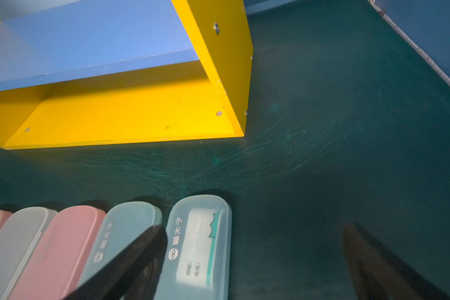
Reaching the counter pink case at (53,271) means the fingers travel 23.8 cm to the left, 15.1 cm down and 6.5 cm forward.
